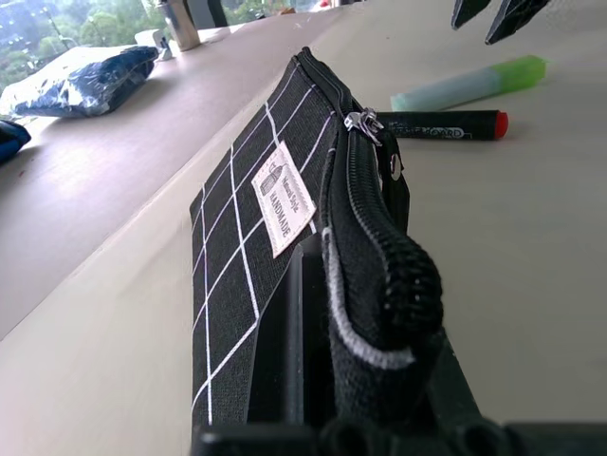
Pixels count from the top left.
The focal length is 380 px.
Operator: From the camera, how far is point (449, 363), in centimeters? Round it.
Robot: 6 cm.
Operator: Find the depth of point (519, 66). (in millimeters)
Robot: 238 mm.
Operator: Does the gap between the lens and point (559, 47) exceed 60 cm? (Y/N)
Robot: N.
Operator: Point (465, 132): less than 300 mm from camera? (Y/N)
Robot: Y.
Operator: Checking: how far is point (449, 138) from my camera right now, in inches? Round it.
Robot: 9 in.
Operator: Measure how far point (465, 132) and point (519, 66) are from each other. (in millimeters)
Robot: 77 mm.
